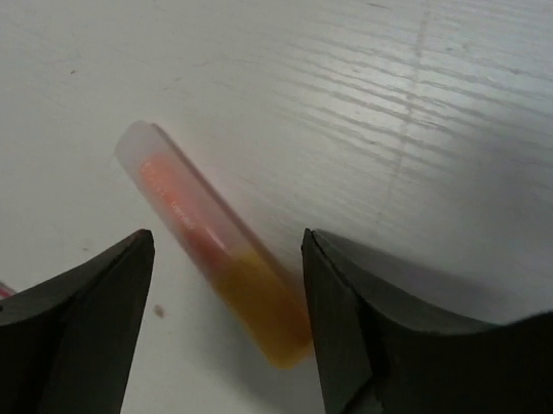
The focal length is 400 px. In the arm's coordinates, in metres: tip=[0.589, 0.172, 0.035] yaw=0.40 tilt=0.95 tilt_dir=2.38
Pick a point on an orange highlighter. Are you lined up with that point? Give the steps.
Orange highlighter: pixel (242, 277)
Where the gripper would land if lowered straight down: (240, 236)
Error right in the image ≈ 0.002 m
Error up in the image ≈ -0.015 m
Image right, in the arm's axes = (cos(yaw), sin(yaw)) = (cos(0.40), sin(0.40)) = (0.921, 0.389)
Image up, in the arm's axes = (-sin(yaw), cos(yaw)) = (-0.389, 0.921)
Move = error right × image right + error up × image up = 0.002 × (0.921, 0.389) + (-0.015) × (-0.389, 0.921) = (0.008, -0.013) m
Target = tip + move = (0.589, 0.172) + (0.008, -0.013) = (0.597, 0.159) m
Distance to move = √(0.008² + (-0.013)²) = 0.015 m
Lined up (within 0.02 m)? 0.015 < 0.02, so yes
